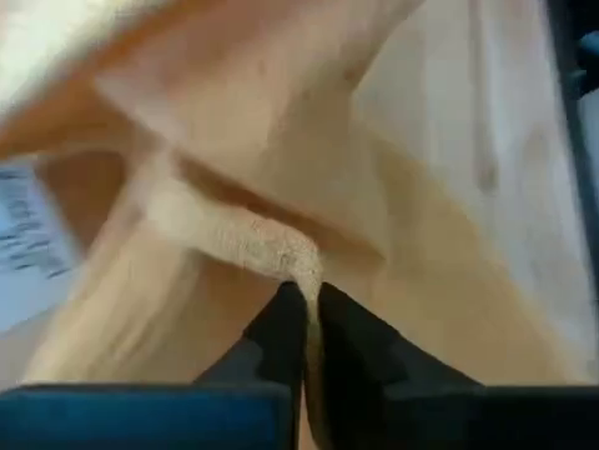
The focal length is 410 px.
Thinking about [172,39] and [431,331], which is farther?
[431,331]

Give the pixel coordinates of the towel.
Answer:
(286, 261)

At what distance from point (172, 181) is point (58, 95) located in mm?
49

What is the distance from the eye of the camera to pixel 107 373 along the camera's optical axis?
13.3cm

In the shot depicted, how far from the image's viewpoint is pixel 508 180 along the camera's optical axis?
0.258 metres

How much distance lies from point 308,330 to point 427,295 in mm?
127

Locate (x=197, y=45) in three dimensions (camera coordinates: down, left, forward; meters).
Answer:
(-0.061, 0.035, 0.136)

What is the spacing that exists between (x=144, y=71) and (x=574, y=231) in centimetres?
26.3

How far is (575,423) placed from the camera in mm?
37

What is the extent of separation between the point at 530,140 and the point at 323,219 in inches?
7.42

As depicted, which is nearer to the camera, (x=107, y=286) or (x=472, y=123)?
(x=107, y=286)

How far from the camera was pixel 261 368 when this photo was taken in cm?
6.2

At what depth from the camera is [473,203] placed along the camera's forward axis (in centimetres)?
23.9

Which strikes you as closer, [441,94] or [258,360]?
[258,360]

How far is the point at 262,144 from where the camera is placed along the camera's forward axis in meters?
0.146

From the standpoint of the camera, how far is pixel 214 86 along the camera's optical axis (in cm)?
14.1

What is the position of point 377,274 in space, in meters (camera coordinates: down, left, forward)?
(0.023, -0.036, 0.193)

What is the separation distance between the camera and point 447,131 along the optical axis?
0.832 ft
